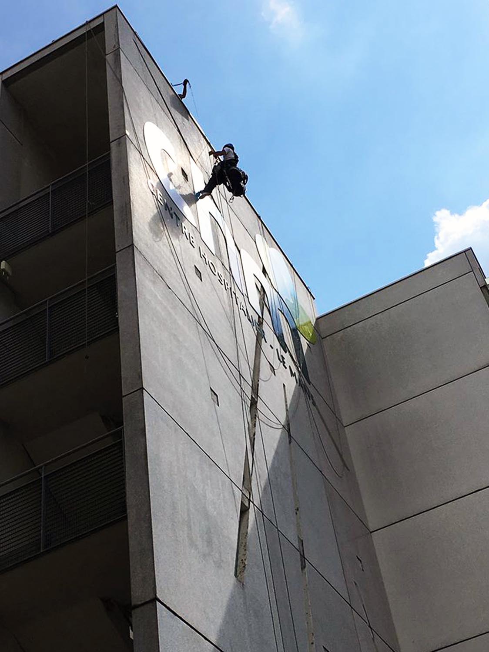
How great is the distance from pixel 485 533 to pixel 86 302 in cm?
766

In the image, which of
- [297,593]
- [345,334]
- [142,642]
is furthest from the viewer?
[345,334]

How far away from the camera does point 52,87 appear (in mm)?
15336

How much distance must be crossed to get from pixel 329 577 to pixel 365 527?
3107 mm

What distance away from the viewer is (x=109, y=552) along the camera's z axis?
8984 millimetres

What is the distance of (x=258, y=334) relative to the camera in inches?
582

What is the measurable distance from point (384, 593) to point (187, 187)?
720cm

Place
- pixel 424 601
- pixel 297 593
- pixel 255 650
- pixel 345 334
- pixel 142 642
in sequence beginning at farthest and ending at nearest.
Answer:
1. pixel 345 334
2. pixel 424 601
3. pixel 297 593
4. pixel 255 650
5. pixel 142 642

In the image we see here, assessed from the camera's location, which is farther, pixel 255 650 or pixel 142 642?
pixel 255 650

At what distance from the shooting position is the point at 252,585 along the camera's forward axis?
10000 millimetres

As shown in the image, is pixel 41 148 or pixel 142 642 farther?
pixel 41 148

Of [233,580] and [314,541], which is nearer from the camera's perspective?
[233,580]

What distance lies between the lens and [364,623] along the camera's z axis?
13.2 m

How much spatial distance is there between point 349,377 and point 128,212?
27.1ft

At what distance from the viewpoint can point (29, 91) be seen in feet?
50.3

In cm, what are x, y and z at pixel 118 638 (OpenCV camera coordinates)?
(-131, 327, 962)

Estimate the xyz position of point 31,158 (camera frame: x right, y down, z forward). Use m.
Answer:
(-3.54, -2.79, 15.27)

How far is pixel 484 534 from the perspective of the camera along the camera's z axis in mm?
14758

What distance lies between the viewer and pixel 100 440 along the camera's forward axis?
376 inches

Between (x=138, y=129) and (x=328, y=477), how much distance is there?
624 cm

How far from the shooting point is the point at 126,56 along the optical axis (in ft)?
46.2

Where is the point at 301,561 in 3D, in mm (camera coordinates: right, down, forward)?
(733, 3047, 11867)

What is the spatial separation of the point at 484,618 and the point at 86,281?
7.89 metres
